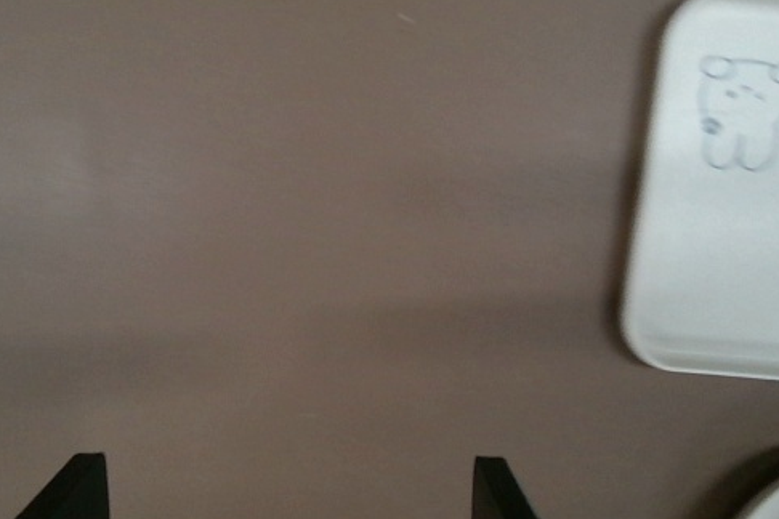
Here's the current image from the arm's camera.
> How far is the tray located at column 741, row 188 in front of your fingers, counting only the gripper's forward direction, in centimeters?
19.9 cm
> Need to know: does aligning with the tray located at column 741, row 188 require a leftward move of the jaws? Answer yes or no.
no
